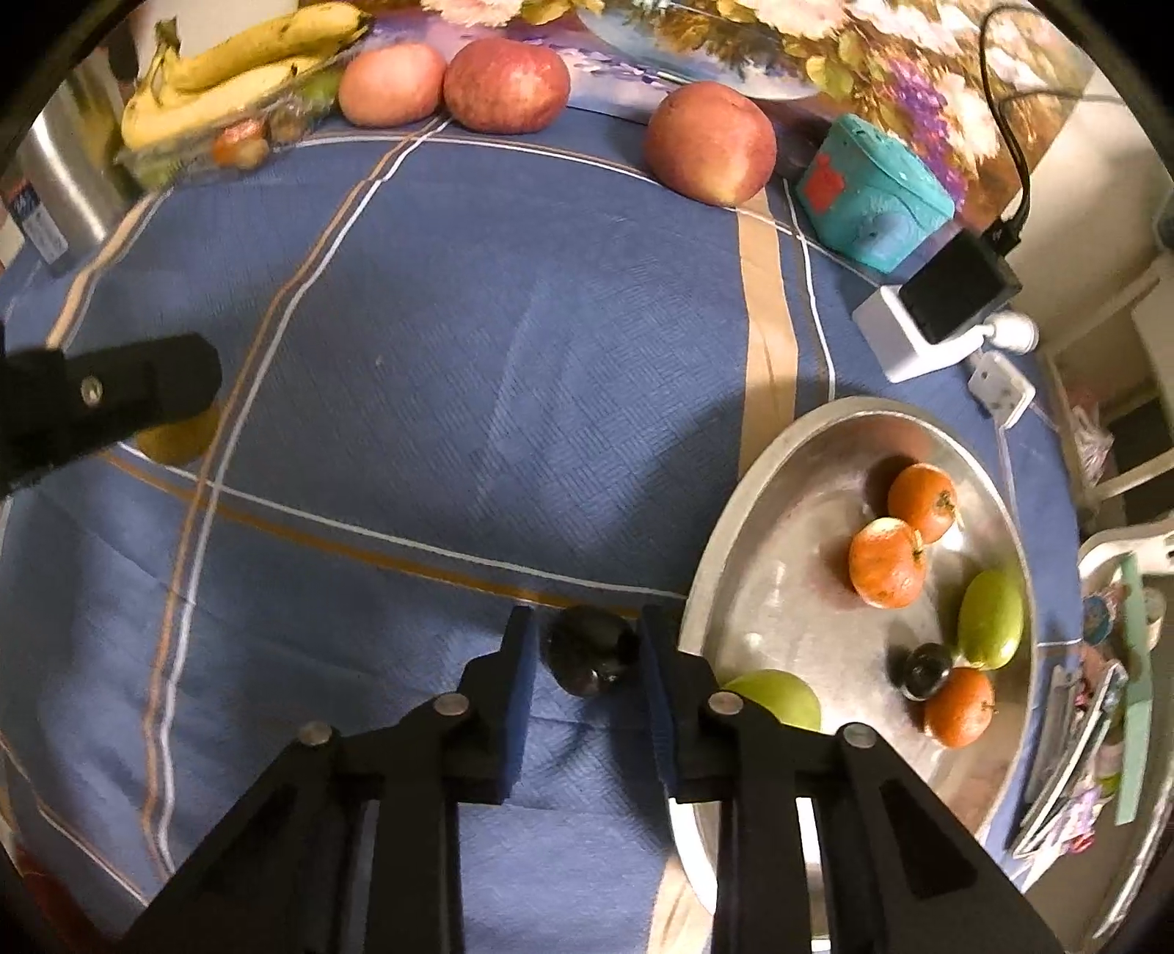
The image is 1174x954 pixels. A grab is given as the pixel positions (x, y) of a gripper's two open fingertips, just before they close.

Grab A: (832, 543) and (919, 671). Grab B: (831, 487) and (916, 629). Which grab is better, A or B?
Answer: B

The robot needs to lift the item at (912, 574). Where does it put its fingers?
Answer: [[861, 498], [882, 636]]

